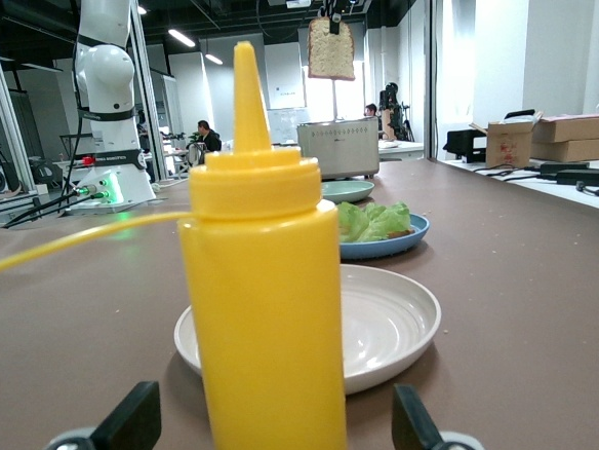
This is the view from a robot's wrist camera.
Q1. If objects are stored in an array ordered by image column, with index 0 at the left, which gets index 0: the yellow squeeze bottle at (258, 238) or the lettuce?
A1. The yellow squeeze bottle

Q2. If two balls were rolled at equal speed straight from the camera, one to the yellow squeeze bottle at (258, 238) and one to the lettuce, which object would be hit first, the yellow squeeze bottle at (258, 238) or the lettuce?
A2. The yellow squeeze bottle

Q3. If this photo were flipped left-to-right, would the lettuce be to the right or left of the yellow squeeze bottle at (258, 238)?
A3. Left

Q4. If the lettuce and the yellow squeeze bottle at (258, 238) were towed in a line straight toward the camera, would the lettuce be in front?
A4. No

